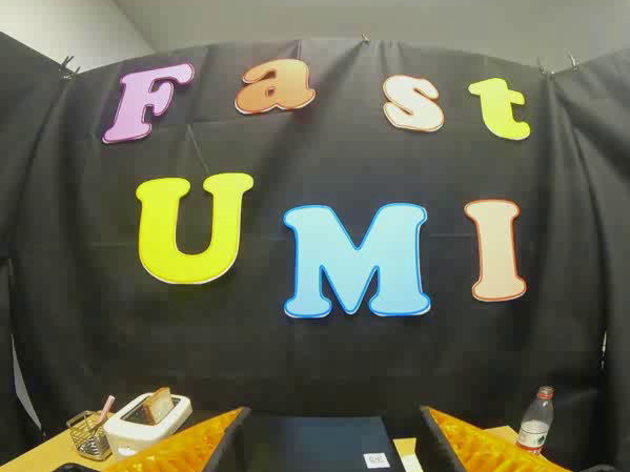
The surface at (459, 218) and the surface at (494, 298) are 251 mm apart.
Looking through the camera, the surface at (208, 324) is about 756 mm away.
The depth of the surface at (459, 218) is 799 mm.
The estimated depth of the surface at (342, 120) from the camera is 858 mm.
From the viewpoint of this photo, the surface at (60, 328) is 744 mm away.
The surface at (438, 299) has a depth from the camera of 762 mm.
